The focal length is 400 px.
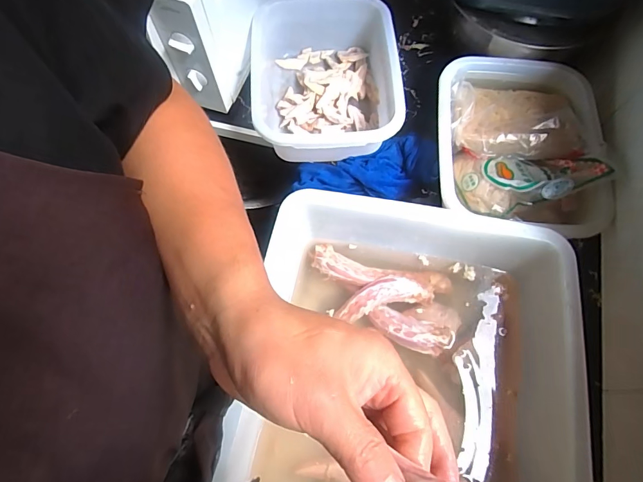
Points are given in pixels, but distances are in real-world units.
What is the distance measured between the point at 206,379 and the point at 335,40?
687 mm

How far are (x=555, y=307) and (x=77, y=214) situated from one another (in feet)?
1.725

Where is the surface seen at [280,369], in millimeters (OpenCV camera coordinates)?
(-19, 60, 184)

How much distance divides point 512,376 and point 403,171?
0.346 meters

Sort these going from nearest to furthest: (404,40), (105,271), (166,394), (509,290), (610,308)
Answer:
(105,271) < (166,394) < (610,308) < (509,290) < (404,40)

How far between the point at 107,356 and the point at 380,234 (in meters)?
0.417

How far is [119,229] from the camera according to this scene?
0.730 ft

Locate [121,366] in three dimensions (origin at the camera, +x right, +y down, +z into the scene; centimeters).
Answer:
(-11.7, 7.3, 23.2)

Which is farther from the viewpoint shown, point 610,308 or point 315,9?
point 315,9

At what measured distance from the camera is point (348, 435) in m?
0.176

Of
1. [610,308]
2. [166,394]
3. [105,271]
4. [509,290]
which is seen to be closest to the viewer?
[105,271]

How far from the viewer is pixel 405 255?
23.42 inches

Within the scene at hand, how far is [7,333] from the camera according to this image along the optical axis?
0.551 feet

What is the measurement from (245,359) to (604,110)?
675 millimetres

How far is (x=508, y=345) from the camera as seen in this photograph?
0.546 meters

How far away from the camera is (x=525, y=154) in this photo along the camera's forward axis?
589 millimetres

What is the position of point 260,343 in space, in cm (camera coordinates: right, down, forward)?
(-2.9, 4.9, 19.2)

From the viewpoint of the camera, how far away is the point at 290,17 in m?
0.749

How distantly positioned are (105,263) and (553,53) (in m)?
0.682

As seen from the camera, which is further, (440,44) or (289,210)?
(440,44)

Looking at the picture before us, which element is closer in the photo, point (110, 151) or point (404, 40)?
point (110, 151)

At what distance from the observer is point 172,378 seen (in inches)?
10.76

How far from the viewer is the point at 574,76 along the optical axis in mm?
611
